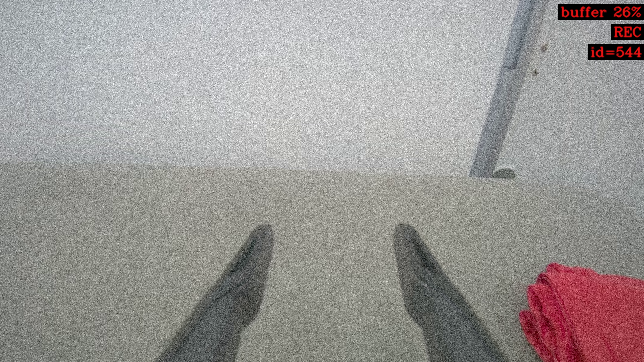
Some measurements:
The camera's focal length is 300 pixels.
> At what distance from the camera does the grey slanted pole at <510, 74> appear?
474 mm
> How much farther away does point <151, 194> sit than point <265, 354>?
154 mm
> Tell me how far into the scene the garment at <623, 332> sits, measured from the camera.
155 mm
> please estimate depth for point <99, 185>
366 mm
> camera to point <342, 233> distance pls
277 mm
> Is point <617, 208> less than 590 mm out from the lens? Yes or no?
Yes
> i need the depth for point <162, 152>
593 mm
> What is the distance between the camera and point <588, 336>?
155 mm
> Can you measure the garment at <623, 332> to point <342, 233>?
196 mm
